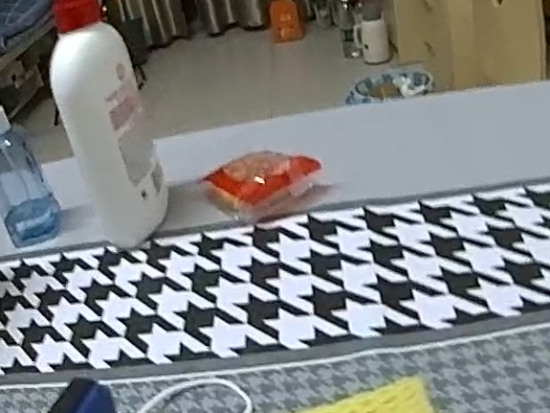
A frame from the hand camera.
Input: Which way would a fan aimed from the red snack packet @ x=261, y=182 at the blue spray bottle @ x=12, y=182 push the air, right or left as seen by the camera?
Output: left
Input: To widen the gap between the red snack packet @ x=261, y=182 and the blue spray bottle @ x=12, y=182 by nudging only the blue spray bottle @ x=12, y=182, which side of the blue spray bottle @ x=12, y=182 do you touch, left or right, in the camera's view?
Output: right
